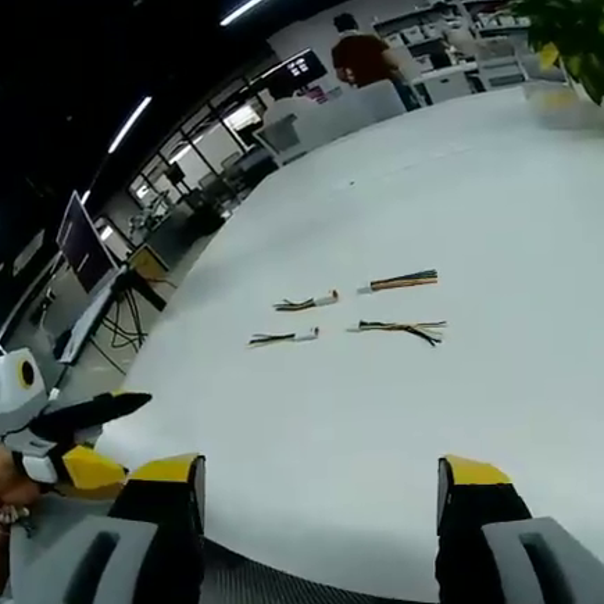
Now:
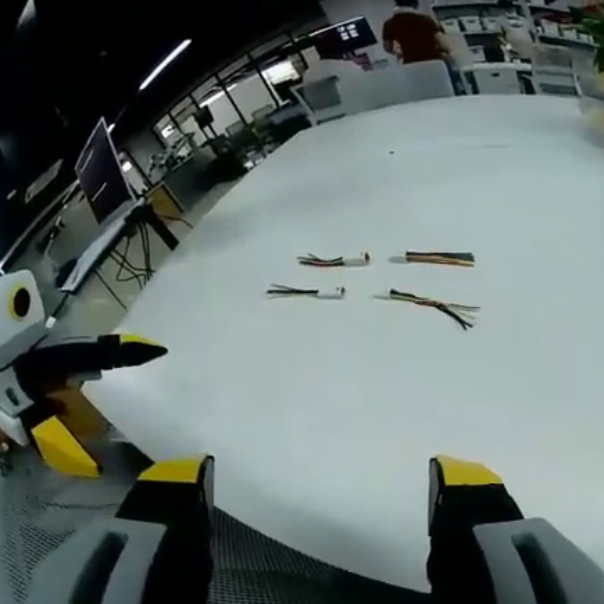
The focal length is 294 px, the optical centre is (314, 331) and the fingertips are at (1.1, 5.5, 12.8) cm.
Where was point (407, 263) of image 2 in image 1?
[373, 293]
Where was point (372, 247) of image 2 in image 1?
[339, 283]
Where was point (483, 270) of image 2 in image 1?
[447, 284]
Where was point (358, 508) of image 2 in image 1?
[365, 527]
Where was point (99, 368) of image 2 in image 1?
[100, 423]
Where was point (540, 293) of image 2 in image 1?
[506, 293]
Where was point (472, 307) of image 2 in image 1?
[438, 323]
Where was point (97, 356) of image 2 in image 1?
[96, 413]
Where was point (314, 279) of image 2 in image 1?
[290, 324]
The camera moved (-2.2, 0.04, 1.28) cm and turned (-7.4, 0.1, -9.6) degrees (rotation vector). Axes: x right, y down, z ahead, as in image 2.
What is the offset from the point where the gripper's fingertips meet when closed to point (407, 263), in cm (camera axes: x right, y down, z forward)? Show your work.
Match in image 1: (373, 293)
Lens distortion: too large to triangulate
Estimated depth: about 26.9 cm
Right of the camera: about 9.0 cm
Down from the camera: about -6.6 cm
From the fingertips = (right, down, depth) - fingertips = (9.0, -6.6, 26.9) - (1.1, 5.5, 12.8) = (7.9, -12.1, 14.1) cm
Would the fingertips close on that exact spot? no
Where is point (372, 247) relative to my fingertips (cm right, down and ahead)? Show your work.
Match in image 1: (339, 283)
Lens distortion: small
Without the rotation = (339, 283) rotated by (7.4, -0.1, 9.6) degrees = (350, 248)
Parallax in x = 350 - 372 = -22 px
Pixels from centre = 350 - 314 = 36 px
Depth = (focal length * move right - pixels from centre * move ahead) / parallax = (294 * (-2.2) - 36 * 1.28) / (-22) = (-646.8 - 46.08) / (-22) = -692.88 / (-22) = 31.5 cm
Right of the camera: about 6.6 cm
Down from the camera: about -9.4 cm
From the fingertips = (right, down, depth) - fingertips = (6.6, -9.4, 31.5) - (1.1, 5.5, 12.8) = (5.5, -14.9, 18.7) cm
Would the fingertips close on that exact spot? no
